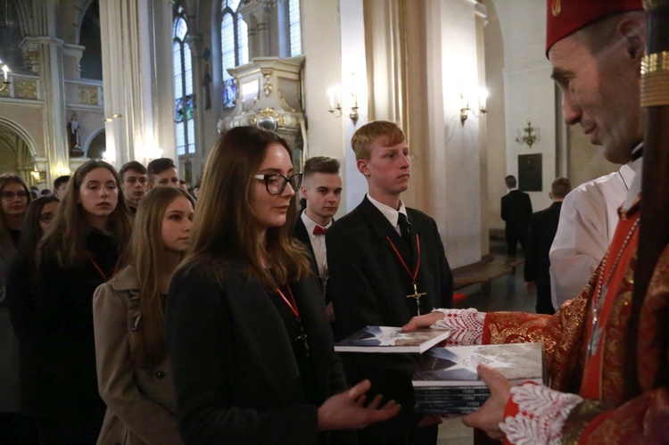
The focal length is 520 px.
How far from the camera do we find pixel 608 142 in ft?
3.44

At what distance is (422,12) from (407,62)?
713 millimetres

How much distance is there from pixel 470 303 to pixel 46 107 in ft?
67.5

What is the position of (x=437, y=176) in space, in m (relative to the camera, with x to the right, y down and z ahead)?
(1.43, -0.65, 7.18)

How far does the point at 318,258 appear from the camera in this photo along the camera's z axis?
3613 millimetres

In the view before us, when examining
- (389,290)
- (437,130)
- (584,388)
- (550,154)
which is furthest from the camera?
(550,154)

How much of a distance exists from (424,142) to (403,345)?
6117 millimetres

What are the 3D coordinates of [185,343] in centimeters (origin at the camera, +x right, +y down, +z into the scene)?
(-39, 32, 136)

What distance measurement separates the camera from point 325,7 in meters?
8.47

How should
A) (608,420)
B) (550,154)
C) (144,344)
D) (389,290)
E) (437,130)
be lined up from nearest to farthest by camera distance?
(608,420)
(144,344)
(389,290)
(437,130)
(550,154)

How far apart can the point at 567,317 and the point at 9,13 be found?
28.9 m

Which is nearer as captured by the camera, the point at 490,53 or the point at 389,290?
the point at 389,290

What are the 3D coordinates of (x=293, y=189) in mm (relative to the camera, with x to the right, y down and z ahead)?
(-130, -105, 1648)

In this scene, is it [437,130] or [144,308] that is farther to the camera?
[437,130]

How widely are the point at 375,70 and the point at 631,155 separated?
6.54 m

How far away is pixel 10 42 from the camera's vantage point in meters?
23.7

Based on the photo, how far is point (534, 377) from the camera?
1074 mm

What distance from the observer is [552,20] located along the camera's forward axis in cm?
116

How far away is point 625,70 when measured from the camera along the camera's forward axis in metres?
1.01

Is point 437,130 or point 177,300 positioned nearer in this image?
point 177,300

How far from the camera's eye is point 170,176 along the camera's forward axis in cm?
459

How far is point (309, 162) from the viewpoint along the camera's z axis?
12.6ft

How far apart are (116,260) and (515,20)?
10973mm
